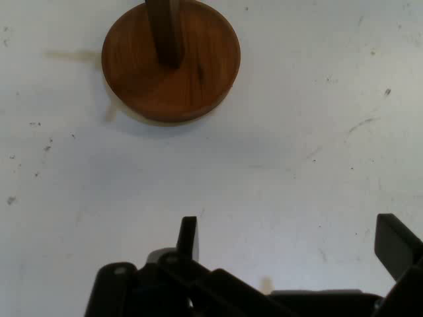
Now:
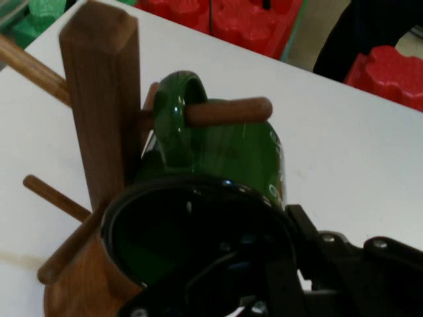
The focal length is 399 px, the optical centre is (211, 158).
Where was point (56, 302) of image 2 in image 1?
[117, 75]
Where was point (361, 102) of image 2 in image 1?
out of view
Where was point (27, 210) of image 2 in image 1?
[71, 14]
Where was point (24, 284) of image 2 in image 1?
[86, 69]
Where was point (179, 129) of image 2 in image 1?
out of view
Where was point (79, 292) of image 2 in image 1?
[134, 66]
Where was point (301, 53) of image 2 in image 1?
out of view
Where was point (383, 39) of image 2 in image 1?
out of view
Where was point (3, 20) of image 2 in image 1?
out of view
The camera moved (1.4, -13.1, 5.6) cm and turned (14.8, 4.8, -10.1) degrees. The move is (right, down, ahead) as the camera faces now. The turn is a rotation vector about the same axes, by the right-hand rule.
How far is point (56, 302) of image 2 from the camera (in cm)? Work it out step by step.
Same point in image 1: (117, 75)
Lens distortion: small
With the camera's turn undone = (117, 75) rotated by (-14.8, -4.8, 10.1) degrees = (91, 160)
Disparity in y = 160 - 302 = -142 px
Pixels from centre = 160 - 158 = 2 px
Depth = (focal length * move down - pixels from centre * move ahead) / disparity = (399 * (-13.1) - 2 * 5.6) / (-142) = (-5226.9 - 11.2) / (-142) = -5238.1 / (-142) = 36.9 cm
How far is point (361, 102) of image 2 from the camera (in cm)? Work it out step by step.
Same point in image 1: out of view, so can't triangulate
Depth: about 61.4 cm
